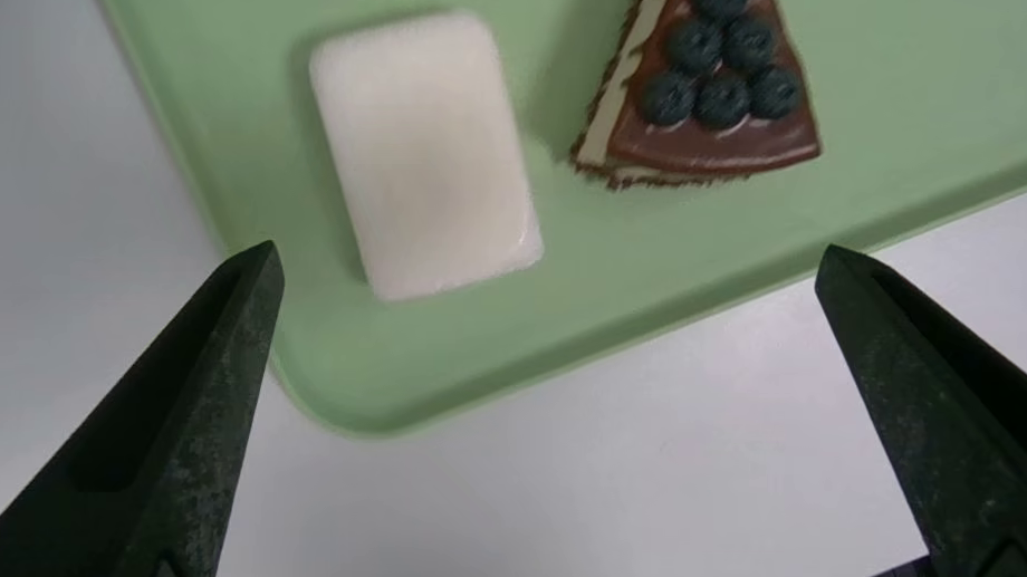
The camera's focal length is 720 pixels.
Input: nearer the camera? the green tray at [997, 6] or the white soap bar at [406, 76]
Use a full sentence.
Output: Between the green tray at [997, 6] and the white soap bar at [406, 76], the one closer to the camera is the white soap bar.
Input: longest dimension the white soap bar at [406, 76]
Use a full sentence.
Output: Measured end to end, the white soap bar at [406, 76] is approximately 8.4 centimeters.
Input: I'm about to grab the white soap bar at [406, 76]. How wide is it? Use a full sentence.
Output: To fit around the white soap bar at [406, 76], the fingers should spread 5.9 centimeters.
